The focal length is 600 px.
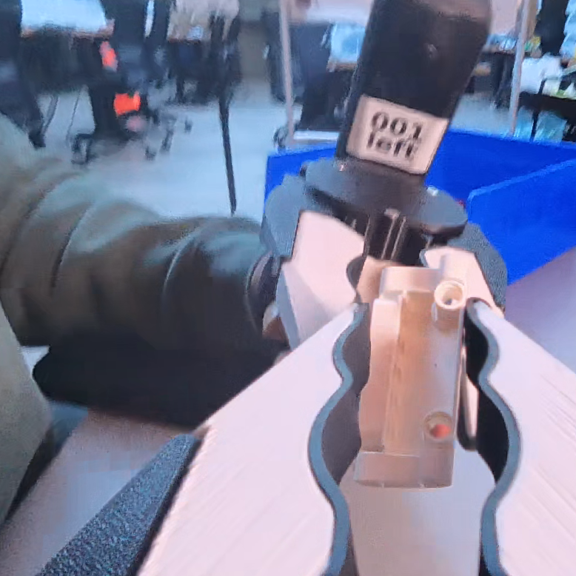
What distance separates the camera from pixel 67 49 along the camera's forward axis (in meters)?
4.747

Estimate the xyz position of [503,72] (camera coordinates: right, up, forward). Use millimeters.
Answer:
(1221, 1186, 3319)

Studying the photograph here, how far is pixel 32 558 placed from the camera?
0.271 metres

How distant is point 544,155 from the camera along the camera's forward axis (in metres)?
0.636

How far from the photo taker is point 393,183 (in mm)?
277

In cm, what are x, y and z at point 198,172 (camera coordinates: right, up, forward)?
(-49.6, 69.6, 412.6)

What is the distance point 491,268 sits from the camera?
0.765ft

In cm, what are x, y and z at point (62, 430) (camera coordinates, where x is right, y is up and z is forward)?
(-11.9, -8.2, 36.0)

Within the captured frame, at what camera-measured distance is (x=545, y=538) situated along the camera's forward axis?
67 mm

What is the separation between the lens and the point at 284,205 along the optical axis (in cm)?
24.4

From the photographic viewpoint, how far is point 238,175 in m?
3.767

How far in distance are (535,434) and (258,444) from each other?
0.142ft

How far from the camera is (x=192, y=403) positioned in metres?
0.351
